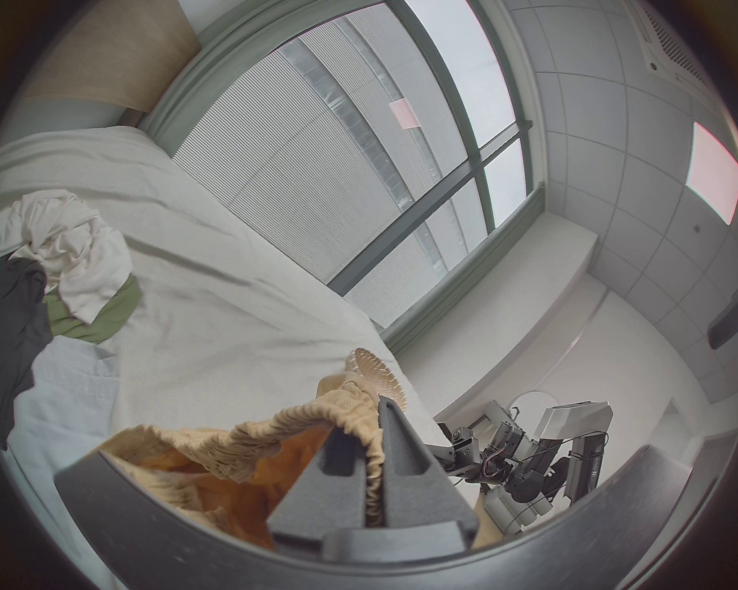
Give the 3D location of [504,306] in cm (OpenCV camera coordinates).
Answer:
(139.4, 12.0, 179.7)

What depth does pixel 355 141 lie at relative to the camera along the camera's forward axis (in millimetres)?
1021

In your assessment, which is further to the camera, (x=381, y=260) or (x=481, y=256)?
(x=481, y=256)

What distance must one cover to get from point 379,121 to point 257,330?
1329mm

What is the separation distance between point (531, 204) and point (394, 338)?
7.129ft

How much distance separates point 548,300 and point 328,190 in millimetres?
2192

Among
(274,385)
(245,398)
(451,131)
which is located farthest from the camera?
(451,131)

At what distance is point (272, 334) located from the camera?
0.49 metres

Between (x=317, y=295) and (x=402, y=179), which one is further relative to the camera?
(x=402, y=179)

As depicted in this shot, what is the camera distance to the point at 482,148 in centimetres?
137.7

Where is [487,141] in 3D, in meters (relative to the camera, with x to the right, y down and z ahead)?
(1.105, -1.412, 1.381)

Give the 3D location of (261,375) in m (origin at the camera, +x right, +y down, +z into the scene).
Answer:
(-0.220, 0.166, 0.366)

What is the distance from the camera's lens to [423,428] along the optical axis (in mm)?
788

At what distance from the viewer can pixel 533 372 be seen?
6.097 ft

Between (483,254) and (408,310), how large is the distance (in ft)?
3.16

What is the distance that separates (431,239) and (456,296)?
738mm

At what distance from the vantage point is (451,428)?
2.04m

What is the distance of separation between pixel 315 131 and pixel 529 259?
7.722ft

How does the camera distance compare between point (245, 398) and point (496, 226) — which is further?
point (496, 226)

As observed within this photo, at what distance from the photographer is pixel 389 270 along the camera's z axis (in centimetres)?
159.6

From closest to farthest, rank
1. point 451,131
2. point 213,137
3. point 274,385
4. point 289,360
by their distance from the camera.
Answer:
1. point 274,385
2. point 289,360
3. point 213,137
4. point 451,131

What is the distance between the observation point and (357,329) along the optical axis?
1195 mm

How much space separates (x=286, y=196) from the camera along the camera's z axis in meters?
1.04
